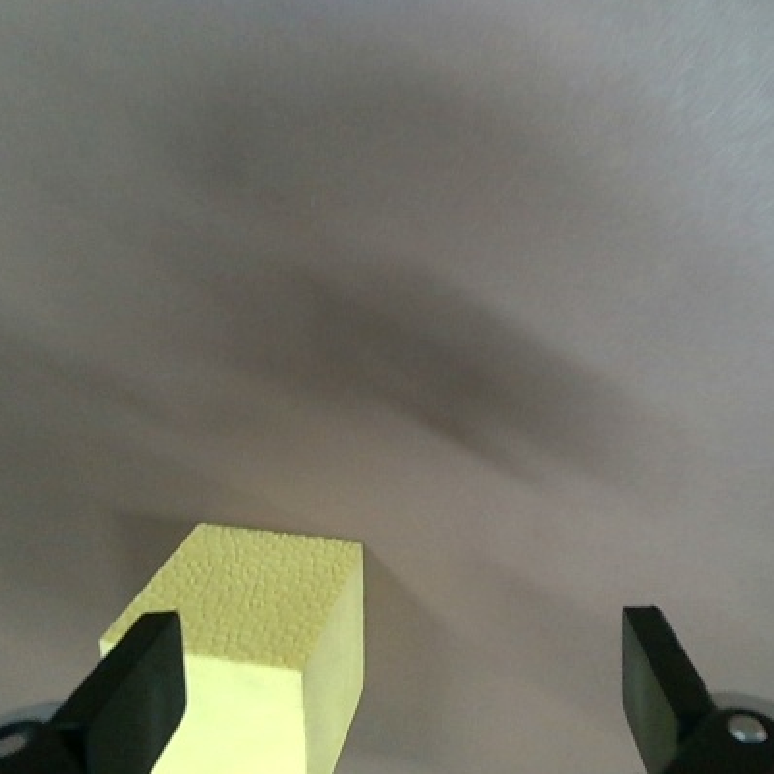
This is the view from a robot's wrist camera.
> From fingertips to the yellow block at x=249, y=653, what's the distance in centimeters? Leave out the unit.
6.5
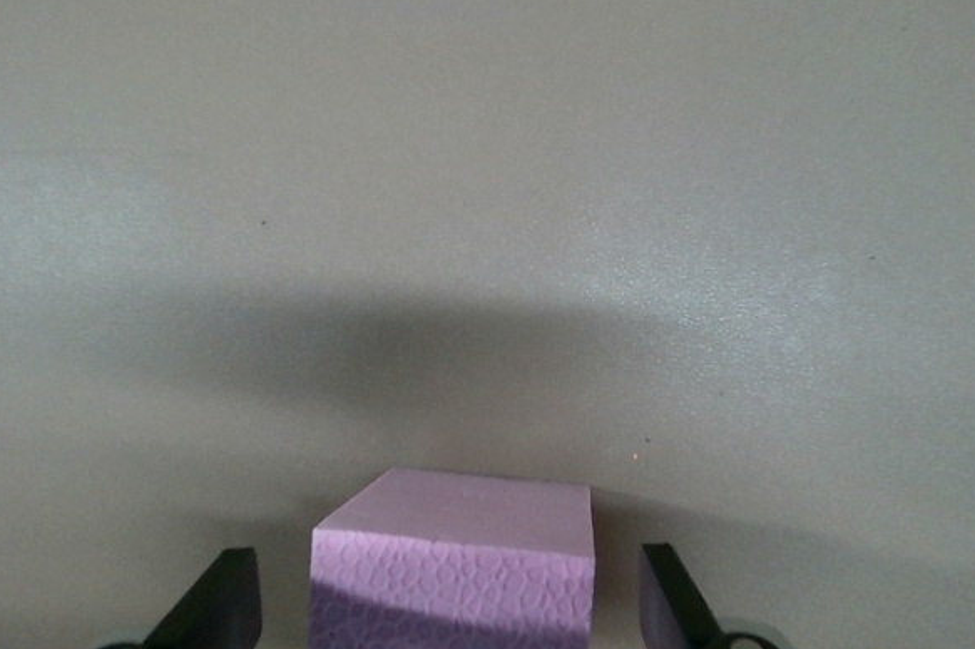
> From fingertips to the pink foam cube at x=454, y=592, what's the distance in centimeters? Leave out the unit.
2.9
